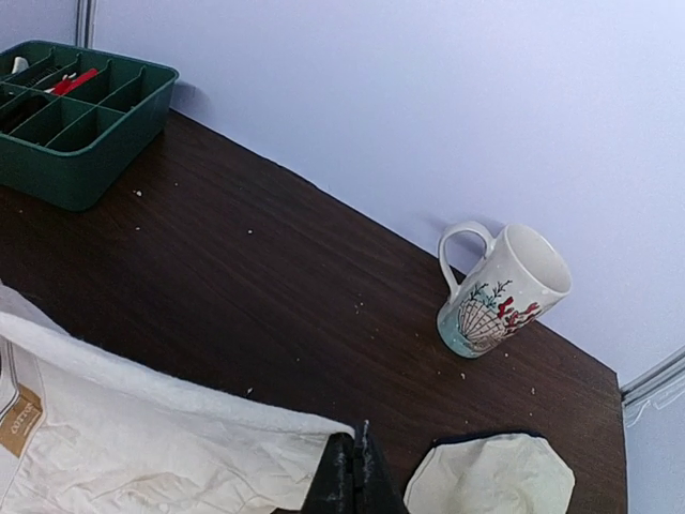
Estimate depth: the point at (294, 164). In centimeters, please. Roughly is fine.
49 centimeters

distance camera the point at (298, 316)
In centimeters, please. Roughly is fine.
34 centimeters

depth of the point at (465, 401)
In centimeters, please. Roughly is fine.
34 centimeters

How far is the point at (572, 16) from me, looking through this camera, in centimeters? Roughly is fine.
27 centimeters

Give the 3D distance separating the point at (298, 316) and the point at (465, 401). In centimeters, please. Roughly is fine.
19 centimeters

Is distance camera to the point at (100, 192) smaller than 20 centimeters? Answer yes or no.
No

